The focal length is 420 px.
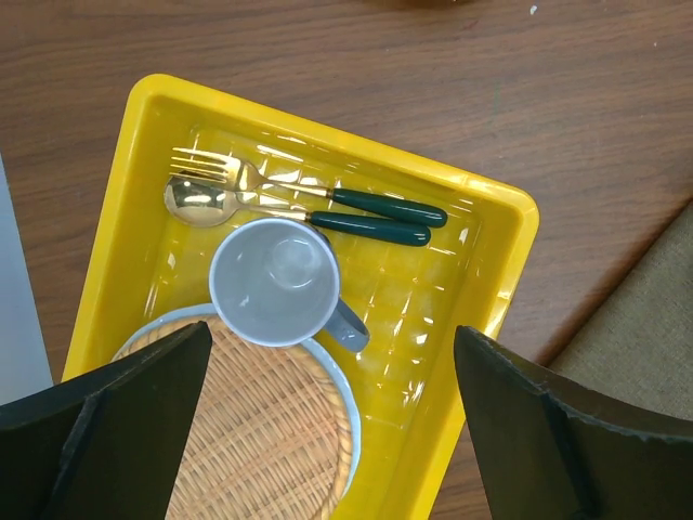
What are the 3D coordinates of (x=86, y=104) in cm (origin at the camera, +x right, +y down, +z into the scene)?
(-19.1, -11.4, 29.8)

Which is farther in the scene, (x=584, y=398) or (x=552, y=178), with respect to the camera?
(x=552, y=178)

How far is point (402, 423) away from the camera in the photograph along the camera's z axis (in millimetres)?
324

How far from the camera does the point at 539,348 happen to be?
1.041 feet

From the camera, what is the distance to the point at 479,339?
0.124 m

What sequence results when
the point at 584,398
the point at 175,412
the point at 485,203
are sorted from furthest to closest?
the point at 485,203, the point at 175,412, the point at 584,398

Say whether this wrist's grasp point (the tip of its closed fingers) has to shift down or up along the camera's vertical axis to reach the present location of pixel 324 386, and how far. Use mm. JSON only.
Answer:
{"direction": "down", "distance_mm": 55}

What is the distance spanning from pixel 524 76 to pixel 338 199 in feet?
0.514

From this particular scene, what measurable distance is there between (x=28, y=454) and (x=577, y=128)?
33.7 centimetres

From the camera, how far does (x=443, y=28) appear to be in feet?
0.950

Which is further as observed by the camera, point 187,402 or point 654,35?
point 654,35

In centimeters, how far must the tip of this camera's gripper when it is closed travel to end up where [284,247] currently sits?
10.1

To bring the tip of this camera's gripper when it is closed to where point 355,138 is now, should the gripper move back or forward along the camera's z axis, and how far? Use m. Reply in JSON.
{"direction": "forward", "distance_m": 0.092}

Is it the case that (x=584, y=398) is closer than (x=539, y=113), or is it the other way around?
(x=584, y=398)

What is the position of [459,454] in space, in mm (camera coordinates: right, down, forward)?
(83, 150, 329)

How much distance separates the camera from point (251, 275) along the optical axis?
0.238 m

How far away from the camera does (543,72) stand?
29.2 centimetres

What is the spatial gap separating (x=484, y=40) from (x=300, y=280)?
209mm

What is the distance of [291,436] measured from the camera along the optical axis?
0.288 m

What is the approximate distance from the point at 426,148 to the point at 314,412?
19.8cm

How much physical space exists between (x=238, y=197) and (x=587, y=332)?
0.273 metres

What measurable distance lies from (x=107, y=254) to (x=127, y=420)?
7.32 inches

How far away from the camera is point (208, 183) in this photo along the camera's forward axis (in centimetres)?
28.1

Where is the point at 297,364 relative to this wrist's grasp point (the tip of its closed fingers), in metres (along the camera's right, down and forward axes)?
(-0.029, 0.042, 0.128)

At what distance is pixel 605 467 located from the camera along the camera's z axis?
0.061 m

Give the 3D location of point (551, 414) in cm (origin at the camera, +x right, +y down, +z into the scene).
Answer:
(3.7, 2.8, 7.8)

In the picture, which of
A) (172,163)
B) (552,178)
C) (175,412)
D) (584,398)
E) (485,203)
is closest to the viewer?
(584,398)
